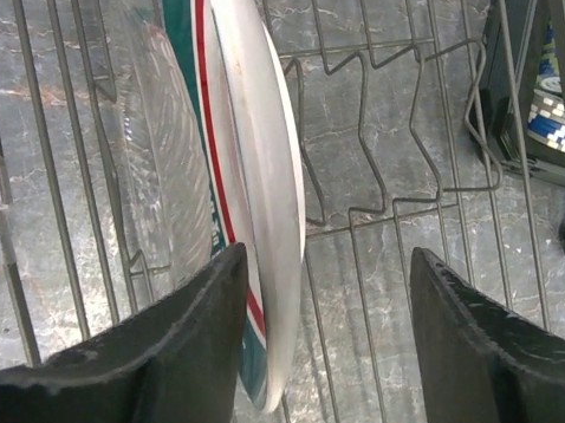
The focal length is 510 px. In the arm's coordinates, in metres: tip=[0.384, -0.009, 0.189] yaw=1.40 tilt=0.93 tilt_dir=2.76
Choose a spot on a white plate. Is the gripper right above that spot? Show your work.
White plate: pixel (246, 106)
Spot straight below the gripper: (260, 232)
Gap right in the image ≈ -0.026 m
Gap up in the image ≈ 0.043 m
Image right, in the arm's axes = (cos(yaw), sin(yaw)) = (cos(1.40), sin(1.40)) = (0.170, 0.985)
Image up, in the arm's axes = (-sin(yaw), cos(yaw)) = (-0.985, 0.170)
Move = gap right * image right + gap up * image up = -0.026 * (0.170, 0.985) + 0.043 * (-0.985, 0.170) = (-0.047, -0.018) m
Target = tip + move = (0.384, -0.009) + (-0.047, -0.018) = (0.337, -0.027) m
Distance to move = sqrt((-0.047)^2 + (-0.018)^2) = 0.050 m
Lined up (within 0.02 m)? 0.050 >= 0.02, so no
